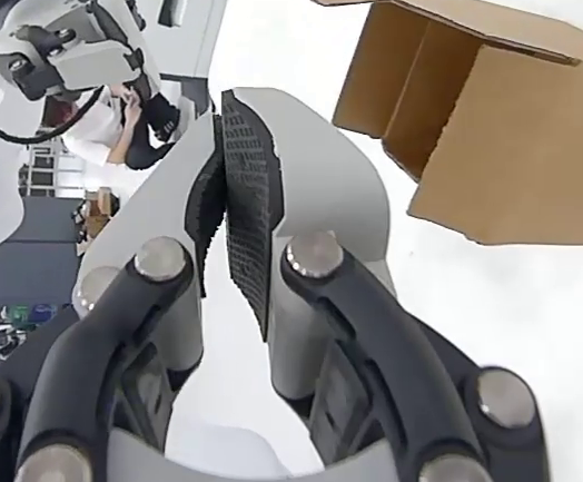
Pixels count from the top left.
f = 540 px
1. As seen in the photo, which lies farther from the camera: pixel x=205, y=155 or pixel x=142, y=264? Tell me briefly.
The more distant is pixel x=205, y=155.
2. Need the closer of pixel x=555, y=425 and pixel x=338, y=299 to the camera. Tell me briefly.
It's pixel x=338, y=299.
3. Pixel x=398, y=360 — depth (centimeters)? Tell me briefly.
7.5 cm.
4. Please tell me the depth of pixel x=114, y=265 as seen from the camera. Measure in centimeters. Tell me briefly.
The depth is 9.2 cm.
5. Estimate the distance from the camera to pixel x=454, y=391. Measure in centimeters. Tell me briefly.
Roughly 7.5 cm.
6. What's the spatial distance between pixel x=142, y=264 and pixel x=205, y=155 (centimeters)? Tell me briefly.
About 3.6 cm.
7. I need the actual distance from pixel x=555, y=425 to pixel x=338, y=299, not the on-screen one. Measure in centimeters. Tell me briefly.
24.9 cm
